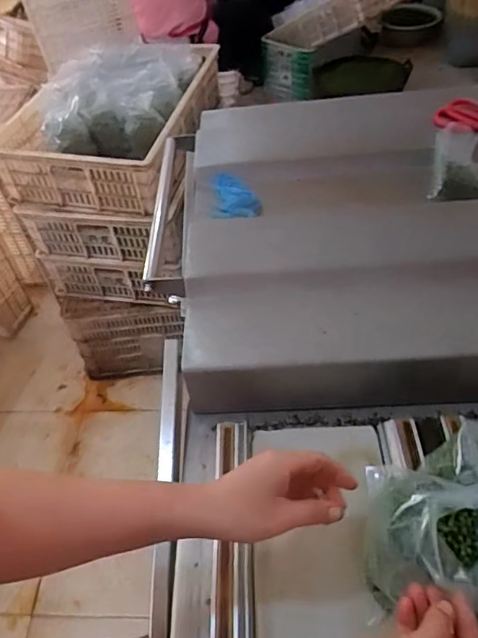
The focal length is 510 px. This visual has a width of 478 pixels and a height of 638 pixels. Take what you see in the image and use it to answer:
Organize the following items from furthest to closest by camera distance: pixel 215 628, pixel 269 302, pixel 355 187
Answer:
1. pixel 355 187
2. pixel 269 302
3. pixel 215 628

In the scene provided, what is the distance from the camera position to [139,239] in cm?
142.8

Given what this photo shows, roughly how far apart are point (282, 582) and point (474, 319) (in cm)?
39.8

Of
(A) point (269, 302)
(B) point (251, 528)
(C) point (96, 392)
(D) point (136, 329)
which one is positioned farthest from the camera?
(C) point (96, 392)

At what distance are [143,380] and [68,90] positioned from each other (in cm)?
94.8

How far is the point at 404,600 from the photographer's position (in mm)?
414

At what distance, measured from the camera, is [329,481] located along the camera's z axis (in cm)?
47.6

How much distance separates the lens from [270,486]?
43.9cm

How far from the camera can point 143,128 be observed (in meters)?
1.471

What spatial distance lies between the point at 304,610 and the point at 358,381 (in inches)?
11.10

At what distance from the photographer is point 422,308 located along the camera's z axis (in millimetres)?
685

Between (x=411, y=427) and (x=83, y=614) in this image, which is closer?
(x=411, y=427)

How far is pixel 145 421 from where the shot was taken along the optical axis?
5.713ft

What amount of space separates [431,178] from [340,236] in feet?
0.801

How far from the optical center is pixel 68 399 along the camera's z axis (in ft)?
6.008

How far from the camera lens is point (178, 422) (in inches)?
29.32

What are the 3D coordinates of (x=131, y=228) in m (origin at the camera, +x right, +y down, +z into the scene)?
(-0.293, -0.247, 1.403)

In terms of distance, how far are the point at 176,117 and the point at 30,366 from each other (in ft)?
3.746

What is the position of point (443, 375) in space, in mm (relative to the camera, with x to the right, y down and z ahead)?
(260, 72, 662)

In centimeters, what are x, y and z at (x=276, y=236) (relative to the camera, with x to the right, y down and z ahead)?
(5.6, -12.5, 78.2)

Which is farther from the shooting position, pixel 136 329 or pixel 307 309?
pixel 136 329

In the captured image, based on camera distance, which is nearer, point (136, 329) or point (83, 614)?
point (83, 614)

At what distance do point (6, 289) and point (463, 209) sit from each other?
5.480ft
